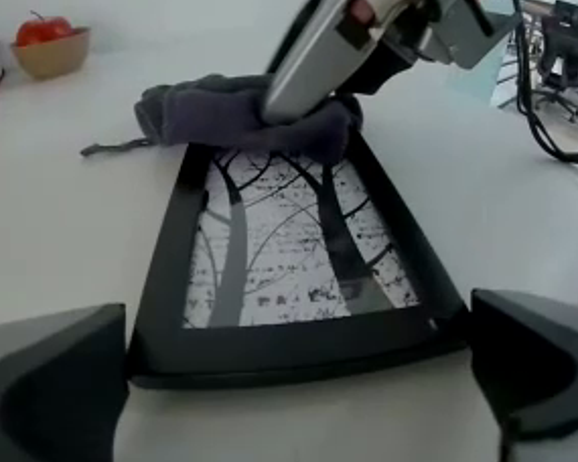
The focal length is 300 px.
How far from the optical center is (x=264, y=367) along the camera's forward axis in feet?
0.371

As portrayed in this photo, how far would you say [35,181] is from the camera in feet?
0.535

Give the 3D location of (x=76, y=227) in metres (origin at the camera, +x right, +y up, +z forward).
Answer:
(-0.108, -0.003, 0.140)

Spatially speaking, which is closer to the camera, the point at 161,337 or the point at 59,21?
the point at 161,337

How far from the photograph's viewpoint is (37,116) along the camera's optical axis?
9.00 inches

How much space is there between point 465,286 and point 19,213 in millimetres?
233

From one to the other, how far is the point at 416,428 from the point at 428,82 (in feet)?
1.252

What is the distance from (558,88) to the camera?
76.97 inches

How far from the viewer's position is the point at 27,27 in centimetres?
25.4

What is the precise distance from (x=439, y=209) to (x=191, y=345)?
142 millimetres

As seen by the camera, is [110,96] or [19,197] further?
[110,96]

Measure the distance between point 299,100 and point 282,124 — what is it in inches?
0.73

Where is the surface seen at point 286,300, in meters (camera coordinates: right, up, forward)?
(-0.001, -0.026, 0.117)

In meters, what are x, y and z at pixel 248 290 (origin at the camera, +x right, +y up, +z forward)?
(-0.015, -0.023, 0.118)

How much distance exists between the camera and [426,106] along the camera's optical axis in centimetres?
27.5

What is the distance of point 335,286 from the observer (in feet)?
0.393

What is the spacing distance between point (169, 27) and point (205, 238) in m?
0.507

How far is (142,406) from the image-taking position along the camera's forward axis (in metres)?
0.091

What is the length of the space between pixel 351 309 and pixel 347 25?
0.137m

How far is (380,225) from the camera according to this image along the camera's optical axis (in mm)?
134

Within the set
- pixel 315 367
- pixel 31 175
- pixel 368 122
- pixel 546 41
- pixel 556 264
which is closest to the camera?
pixel 315 367

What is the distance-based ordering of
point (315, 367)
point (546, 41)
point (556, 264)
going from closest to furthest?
point (315, 367)
point (556, 264)
point (546, 41)

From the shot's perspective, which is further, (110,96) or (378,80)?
(110,96)
